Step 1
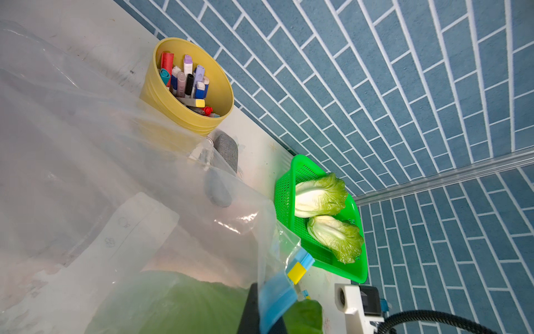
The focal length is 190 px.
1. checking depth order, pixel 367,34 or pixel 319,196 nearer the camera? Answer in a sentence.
Pixel 367,34 is nearer.
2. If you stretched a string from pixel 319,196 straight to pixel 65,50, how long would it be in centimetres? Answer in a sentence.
I'd say 56.6 centimetres.
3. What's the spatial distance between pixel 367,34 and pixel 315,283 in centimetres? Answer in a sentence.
It comes to 58.7 centimetres.
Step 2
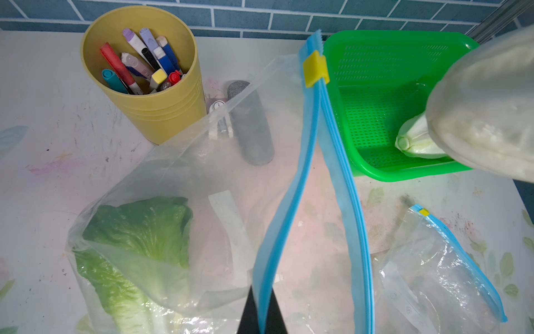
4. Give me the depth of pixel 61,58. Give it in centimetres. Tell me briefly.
35.3 centimetres from the camera.
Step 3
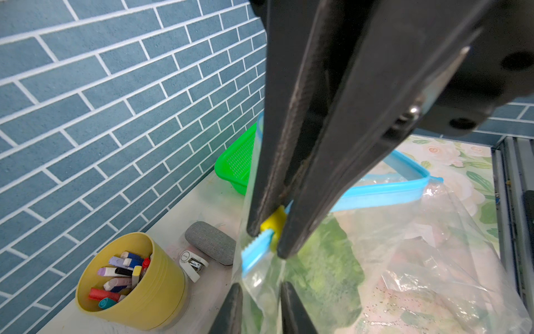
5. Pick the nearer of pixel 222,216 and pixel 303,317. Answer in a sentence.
Pixel 303,317 is in front.
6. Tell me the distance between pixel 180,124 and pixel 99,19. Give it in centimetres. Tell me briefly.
About 23.5 centimetres.
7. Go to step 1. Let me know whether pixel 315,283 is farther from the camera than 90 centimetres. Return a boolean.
False
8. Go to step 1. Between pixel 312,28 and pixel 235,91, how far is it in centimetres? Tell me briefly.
About 22.9 centimetres.
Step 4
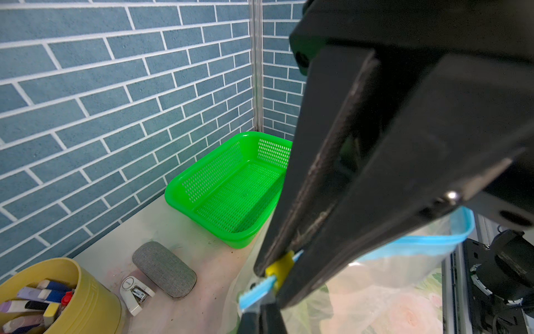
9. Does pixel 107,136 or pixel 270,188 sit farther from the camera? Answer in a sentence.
Pixel 270,188 is further away.
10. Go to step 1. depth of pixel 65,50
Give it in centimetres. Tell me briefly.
About 30.2 centimetres.
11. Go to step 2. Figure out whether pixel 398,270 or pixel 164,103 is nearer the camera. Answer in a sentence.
The closer one is pixel 164,103.
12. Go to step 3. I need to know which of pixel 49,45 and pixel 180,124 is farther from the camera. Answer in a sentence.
Pixel 180,124, it's more distant.
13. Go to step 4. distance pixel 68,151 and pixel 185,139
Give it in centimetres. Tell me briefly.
~27.2 centimetres
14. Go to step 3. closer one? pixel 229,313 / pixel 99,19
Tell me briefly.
Should be pixel 229,313.
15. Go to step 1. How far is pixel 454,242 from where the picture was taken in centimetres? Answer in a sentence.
That's 57.7 centimetres.
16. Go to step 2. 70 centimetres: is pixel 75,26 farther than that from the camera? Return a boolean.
False
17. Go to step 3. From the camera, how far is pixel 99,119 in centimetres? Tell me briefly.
38.5 centimetres, roughly.
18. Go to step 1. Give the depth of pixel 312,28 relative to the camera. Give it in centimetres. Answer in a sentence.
It's about 37.9 centimetres away.
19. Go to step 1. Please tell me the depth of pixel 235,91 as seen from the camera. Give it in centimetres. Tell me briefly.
Roughly 51.6 centimetres.
